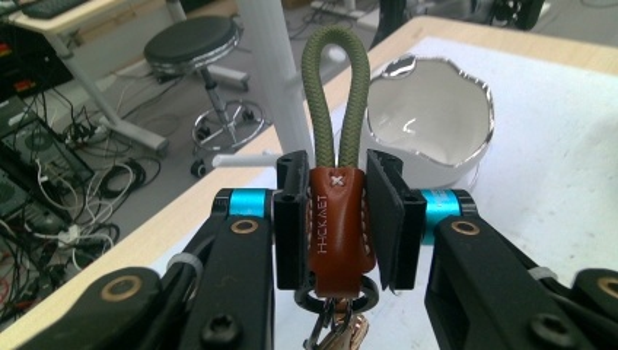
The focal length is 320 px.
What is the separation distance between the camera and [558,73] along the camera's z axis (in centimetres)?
43.8

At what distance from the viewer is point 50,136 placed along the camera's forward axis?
1237 millimetres

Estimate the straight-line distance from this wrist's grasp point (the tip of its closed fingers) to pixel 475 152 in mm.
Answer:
206

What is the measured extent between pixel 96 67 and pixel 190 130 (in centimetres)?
49.7

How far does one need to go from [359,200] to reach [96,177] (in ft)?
5.24

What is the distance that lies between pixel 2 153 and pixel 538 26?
8.211ft

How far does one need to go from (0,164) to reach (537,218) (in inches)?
57.67

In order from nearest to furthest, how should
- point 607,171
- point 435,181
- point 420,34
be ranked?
1. point 435,181
2. point 607,171
3. point 420,34

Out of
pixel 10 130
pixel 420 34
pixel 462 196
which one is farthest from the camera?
pixel 10 130

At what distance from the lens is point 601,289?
58mm

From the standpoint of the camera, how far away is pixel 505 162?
348 millimetres

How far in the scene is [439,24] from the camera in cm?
59.6

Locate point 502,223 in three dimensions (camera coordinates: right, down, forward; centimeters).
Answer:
(18.4, 4.6, 29.9)

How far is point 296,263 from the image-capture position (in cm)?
8.4

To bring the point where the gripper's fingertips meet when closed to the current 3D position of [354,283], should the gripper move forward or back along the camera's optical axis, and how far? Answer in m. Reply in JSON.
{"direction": "back", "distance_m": 0.017}

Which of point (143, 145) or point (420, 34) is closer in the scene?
point (420, 34)

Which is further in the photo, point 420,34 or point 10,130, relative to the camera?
point 10,130

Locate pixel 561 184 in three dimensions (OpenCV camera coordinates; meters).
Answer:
(0.257, 0.009, 0.319)

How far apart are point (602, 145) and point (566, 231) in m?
0.14

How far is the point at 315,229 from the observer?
0.10 metres

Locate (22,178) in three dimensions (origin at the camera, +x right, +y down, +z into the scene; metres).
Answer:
(-1.012, 0.012, 1.108)

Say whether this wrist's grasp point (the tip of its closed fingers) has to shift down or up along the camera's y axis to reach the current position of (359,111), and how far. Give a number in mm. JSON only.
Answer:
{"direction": "up", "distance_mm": 31}

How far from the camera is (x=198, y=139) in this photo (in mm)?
1429

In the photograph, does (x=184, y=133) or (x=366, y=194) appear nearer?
(x=366, y=194)

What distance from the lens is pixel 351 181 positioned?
10.2 centimetres

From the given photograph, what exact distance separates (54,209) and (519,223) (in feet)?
4.85

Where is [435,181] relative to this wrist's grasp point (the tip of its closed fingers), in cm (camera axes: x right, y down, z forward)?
(10.4, -0.2, 17.1)
